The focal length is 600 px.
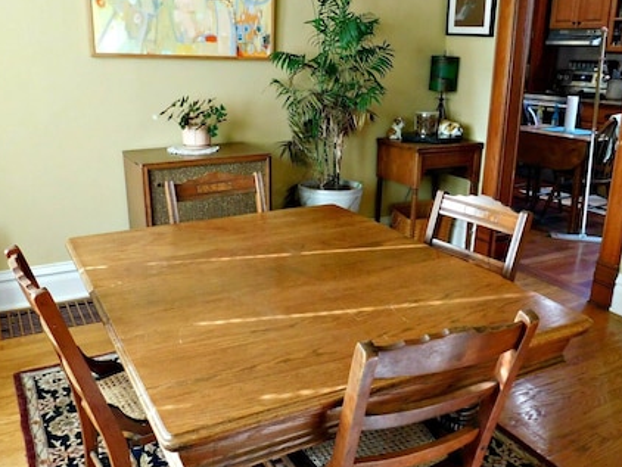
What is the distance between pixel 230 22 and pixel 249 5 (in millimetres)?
168

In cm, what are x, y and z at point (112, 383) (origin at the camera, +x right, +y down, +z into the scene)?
(-62, 47, 185)

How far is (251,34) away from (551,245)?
9.09 feet

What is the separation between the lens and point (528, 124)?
19.7ft

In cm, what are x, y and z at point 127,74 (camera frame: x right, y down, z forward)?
(-107, -93, 358)

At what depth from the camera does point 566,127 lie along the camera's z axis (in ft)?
17.4

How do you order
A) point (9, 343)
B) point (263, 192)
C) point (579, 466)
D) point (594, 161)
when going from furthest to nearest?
point (594, 161) → point (9, 343) → point (263, 192) → point (579, 466)

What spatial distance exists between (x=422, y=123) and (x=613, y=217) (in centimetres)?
148

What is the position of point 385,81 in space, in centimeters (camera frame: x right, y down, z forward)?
(54, -110, 443)

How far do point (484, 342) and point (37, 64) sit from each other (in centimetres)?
306

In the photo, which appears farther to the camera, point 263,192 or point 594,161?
point 594,161

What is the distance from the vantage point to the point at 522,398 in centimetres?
261

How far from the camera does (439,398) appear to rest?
136 cm

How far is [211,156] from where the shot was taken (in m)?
3.53

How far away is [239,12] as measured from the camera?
12.4ft

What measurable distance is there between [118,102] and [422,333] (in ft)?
8.99

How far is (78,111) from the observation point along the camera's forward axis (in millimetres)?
3511

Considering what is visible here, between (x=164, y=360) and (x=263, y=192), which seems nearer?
(x=164, y=360)

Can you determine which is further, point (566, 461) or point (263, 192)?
point (263, 192)

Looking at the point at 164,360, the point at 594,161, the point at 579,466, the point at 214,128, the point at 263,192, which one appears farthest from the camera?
the point at 594,161

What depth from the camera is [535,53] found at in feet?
22.7

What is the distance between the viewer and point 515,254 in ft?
6.50

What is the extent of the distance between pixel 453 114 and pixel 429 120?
32 centimetres
